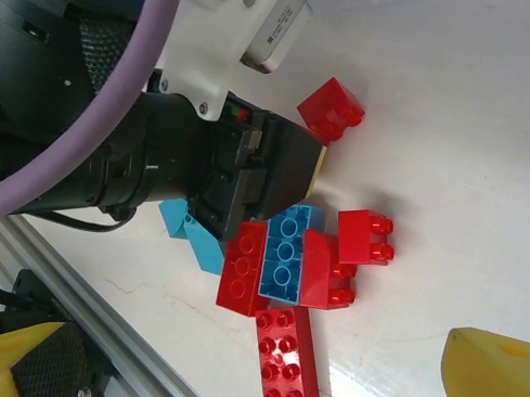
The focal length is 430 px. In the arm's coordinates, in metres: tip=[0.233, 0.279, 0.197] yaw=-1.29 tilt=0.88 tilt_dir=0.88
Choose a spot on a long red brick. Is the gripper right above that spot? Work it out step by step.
Long red brick: at (287, 357)
Going straight down, the gripper lands at: (442, 312)
Gap right in the image ≈ -0.093 m
Gap up in the image ≈ -0.029 m
Image right, in the arm's axes = (cos(yaw), sin(yaw)) = (cos(-1.29), sin(-1.29)) = (0.277, -0.961)
Image up, in the arm's axes = (-sin(yaw), cos(yaw)) = (0.961, 0.277)
Move = gap right × image right + gap up × image up = -0.093 × (0.277, -0.961) + (-0.029) × (0.961, 0.277) = (-0.054, 0.081) m
Target = tip + move = (0.233, 0.279) + (-0.054, 0.081) = (0.179, 0.360) m
Distance to move = √((-0.054)² + 0.081²) = 0.097 m
Lined up (within 0.02 m)? 0.097 ≥ 0.02, so no
